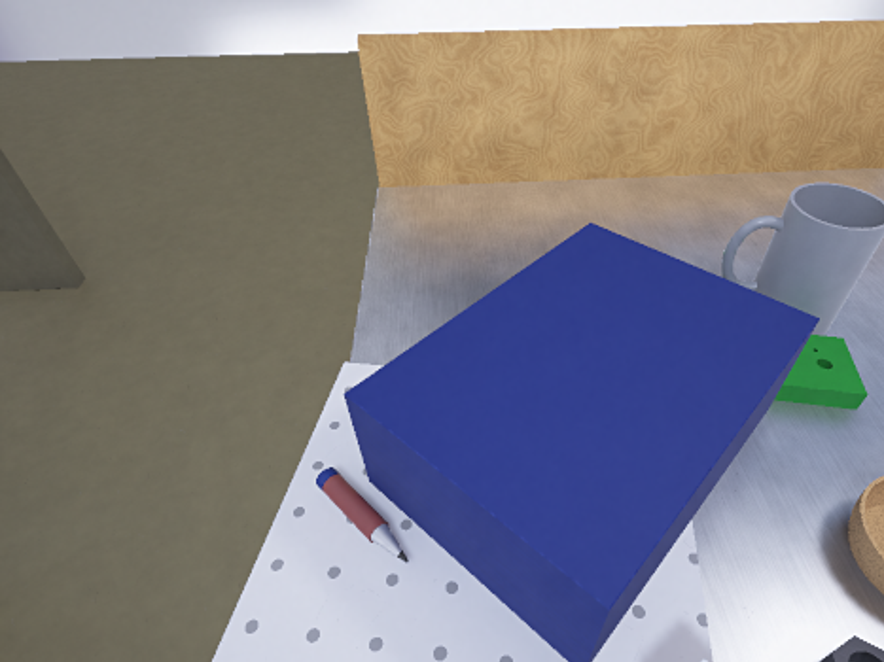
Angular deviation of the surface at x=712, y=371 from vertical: 90 degrees
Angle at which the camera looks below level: 42 degrees
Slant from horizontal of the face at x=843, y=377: 0 degrees
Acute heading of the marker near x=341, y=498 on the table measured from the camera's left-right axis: 47 degrees
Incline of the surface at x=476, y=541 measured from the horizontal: 90 degrees
